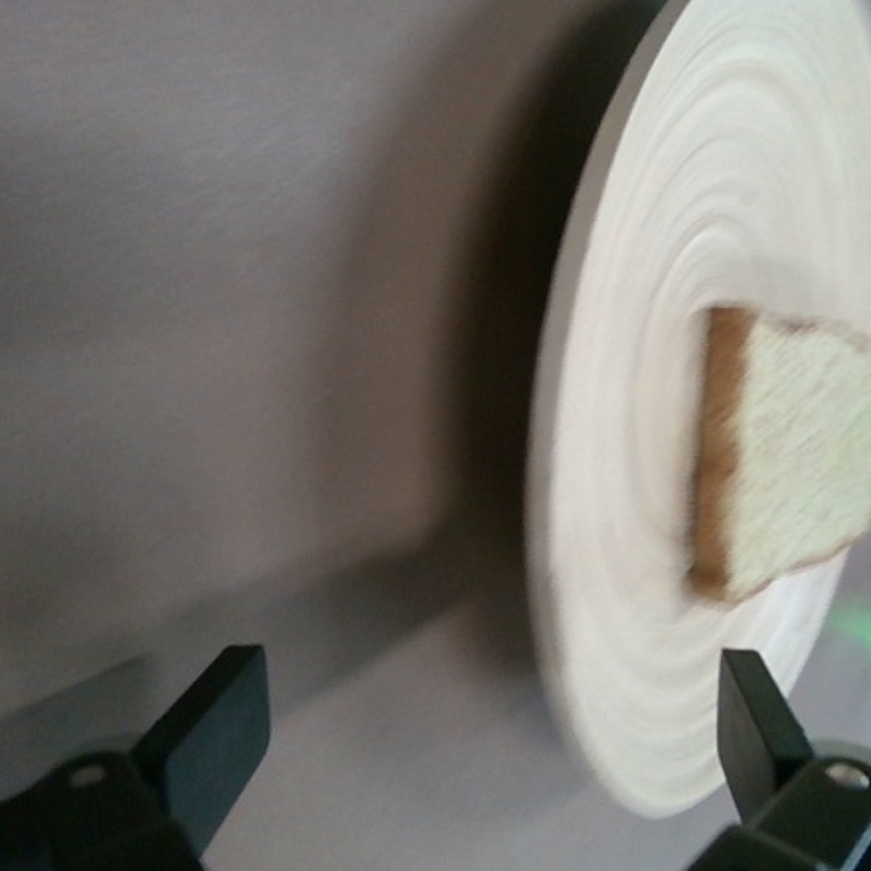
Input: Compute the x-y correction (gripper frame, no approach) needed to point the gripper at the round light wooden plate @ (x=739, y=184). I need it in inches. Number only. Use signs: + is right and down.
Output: [+3.4, -5.3]
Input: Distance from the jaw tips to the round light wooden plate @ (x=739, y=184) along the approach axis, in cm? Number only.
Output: 13.9
